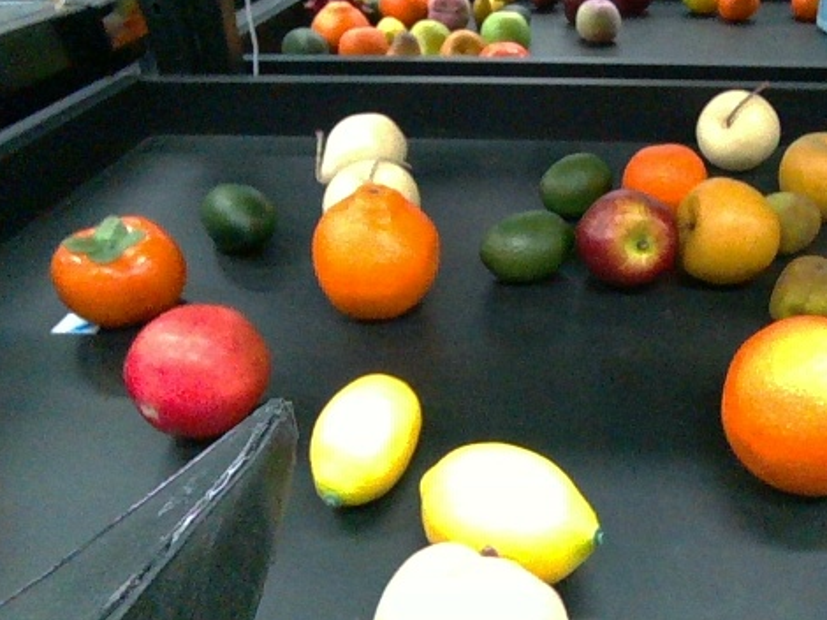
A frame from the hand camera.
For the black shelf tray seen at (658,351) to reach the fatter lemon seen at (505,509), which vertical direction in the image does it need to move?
Down.
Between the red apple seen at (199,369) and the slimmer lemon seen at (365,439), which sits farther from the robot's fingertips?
The red apple.
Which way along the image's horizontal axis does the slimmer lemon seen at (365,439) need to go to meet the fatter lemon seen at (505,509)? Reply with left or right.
Right.
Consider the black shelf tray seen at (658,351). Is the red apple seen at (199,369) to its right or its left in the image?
Left.
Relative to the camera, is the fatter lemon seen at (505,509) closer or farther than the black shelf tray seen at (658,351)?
Closer.
